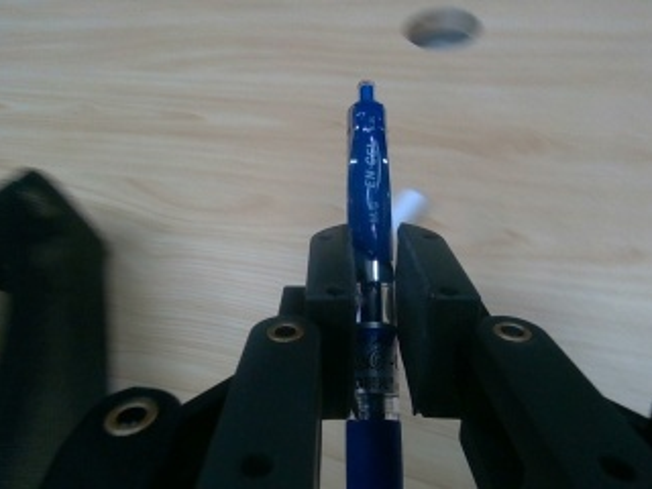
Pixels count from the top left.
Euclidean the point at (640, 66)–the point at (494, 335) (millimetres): 257
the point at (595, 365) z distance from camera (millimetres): 165
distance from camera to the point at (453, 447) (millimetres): 159
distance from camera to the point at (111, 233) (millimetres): 247
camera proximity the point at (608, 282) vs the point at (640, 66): point at (608, 282)
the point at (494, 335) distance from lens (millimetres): 71
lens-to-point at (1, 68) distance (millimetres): 375
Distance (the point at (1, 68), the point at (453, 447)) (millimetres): 447
